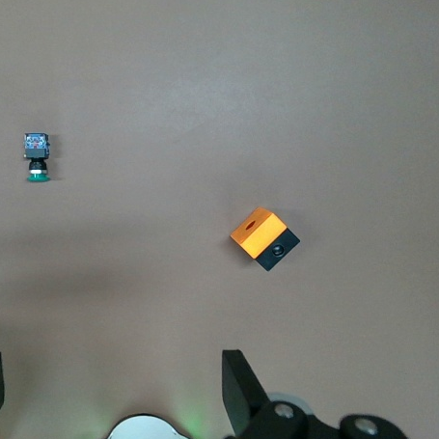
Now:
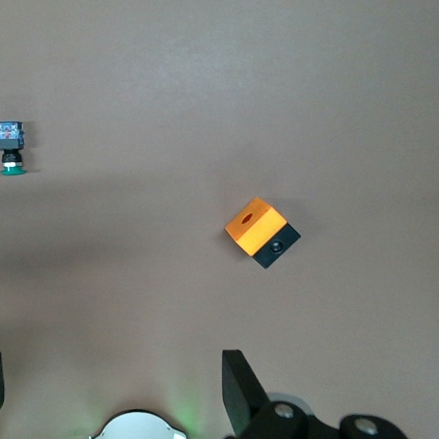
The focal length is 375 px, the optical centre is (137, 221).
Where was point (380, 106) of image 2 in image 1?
[370, 127]
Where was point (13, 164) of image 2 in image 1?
[39, 171]
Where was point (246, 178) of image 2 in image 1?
[249, 190]
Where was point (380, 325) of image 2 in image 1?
[379, 334]
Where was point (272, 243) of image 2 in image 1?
[274, 247]
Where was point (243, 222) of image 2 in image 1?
[247, 228]
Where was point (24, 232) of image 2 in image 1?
[45, 235]
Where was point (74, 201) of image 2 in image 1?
[92, 207]
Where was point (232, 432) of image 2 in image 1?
on the gripper
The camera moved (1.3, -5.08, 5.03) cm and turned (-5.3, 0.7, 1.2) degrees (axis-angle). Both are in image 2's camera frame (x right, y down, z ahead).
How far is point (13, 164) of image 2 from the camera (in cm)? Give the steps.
Same point in image 1: (39, 171)
Lens distortion: small
Without the rotation = (39, 171) rotated by (5.3, -0.7, -1.2) degrees = (31, 137)
Disparity in y = 137 − 164 = -27 px
Pixels from centre = 137 − 221 = -84 px
Depth = (focal length × move down − pixels from centre × move ahead) / disparity = (375 × (-5.08) − (-84) × 5.03) / (-27) = (-1905 − (-422.52)) / (-27) = -1482.48 / (-27) = 54.9 cm
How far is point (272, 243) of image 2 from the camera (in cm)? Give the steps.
Same point in image 1: (274, 247)
Lens distortion: small
Without the rotation = (274, 247) rotated by (5.3, -0.7, -1.2) degrees = (269, 209)
Disparity in y = 209 − 243 = -34 px
Pixels from centre = 209 − 221 = -12 px
Depth = (focal length × move down − pixels from centre × move ahead) / disparity = (375 × (-5.08) − (-12) × 5.03) / (-34) = (-1905 − (-60.36)) / (-34) = -1844.64 / (-34) = 54.3 cm
